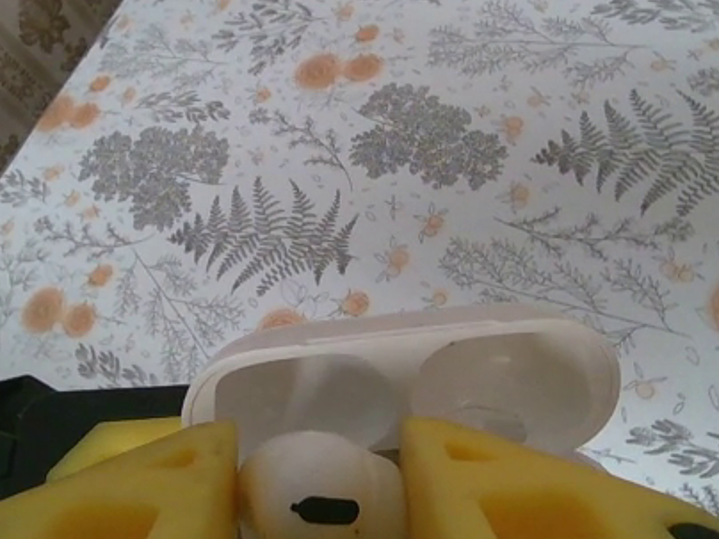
Q1. Measure how far the open white case at column 404, row 376 sits above or below the gripper's centerline in the wrist view.
A1. up by 1.0cm

Q2. which way to nudge the arm for the open white case at column 404, row 376, left or right
A2. right

Q3. Determine the left-right offset of the tiny white earbud at column 306, row 509 from the fingertips.
A3. left by 0.2cm

